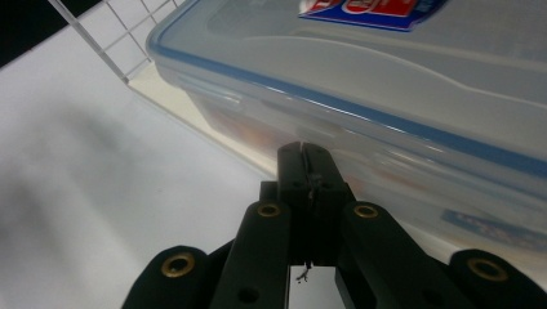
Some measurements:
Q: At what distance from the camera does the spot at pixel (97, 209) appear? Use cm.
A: Roughly 19.0 centimeters from the viewpoint.
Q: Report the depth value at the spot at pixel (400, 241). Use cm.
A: 6.4 centimeters from the camera.
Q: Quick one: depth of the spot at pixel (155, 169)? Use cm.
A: That's 19.8 centimeters.
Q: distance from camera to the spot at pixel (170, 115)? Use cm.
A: Close to 22.6 centimeters.
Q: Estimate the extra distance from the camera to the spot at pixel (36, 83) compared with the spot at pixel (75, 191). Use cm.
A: Looks like 10.7 centimeters.
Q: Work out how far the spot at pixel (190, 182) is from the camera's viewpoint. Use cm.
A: I'd say 18.5 centimeters.
